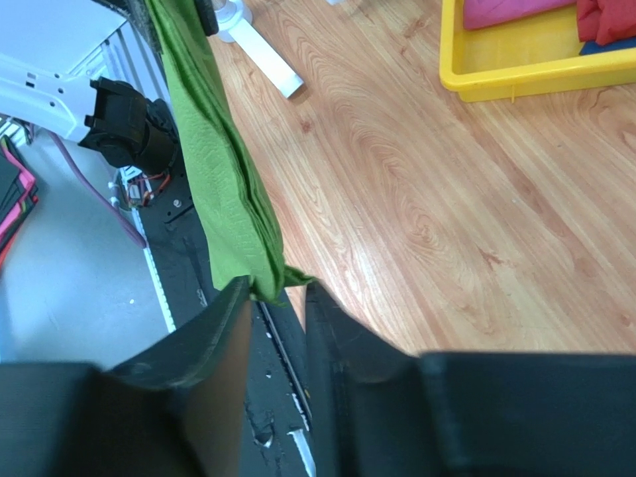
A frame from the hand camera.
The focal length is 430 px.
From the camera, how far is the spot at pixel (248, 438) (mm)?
About 467 mm from the camera.
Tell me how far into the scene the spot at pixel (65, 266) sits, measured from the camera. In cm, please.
That's 64.3 cm.
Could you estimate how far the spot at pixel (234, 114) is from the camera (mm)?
Roughly 585 mm.
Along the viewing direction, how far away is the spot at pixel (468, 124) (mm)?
It's roughly 461 mm from the lens.
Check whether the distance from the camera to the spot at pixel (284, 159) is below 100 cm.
Yep
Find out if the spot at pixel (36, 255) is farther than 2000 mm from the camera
Nope
